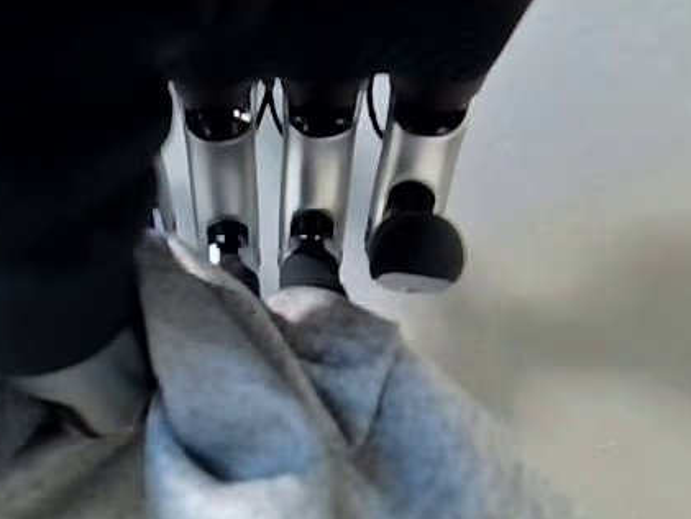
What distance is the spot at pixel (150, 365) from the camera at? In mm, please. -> about 90 millimeters
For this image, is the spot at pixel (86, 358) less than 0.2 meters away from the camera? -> yes
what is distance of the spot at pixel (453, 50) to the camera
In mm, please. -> about 89 millimeters
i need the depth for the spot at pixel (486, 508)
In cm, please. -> about 9.6 centimeters
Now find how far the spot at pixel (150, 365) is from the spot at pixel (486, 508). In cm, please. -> about 6.8 centimeters
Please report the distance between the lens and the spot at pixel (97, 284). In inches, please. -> about 2.9 inches
